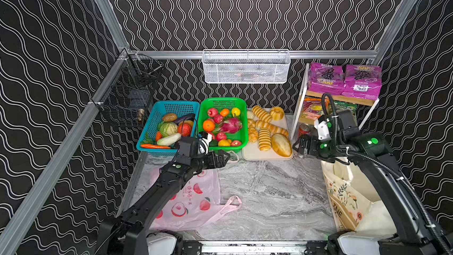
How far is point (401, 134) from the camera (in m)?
0.810
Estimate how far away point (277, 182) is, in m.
0.948
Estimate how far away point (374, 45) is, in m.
0.932
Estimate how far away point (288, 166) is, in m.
1.005
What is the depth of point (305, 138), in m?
0.642
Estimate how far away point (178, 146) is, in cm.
103.1
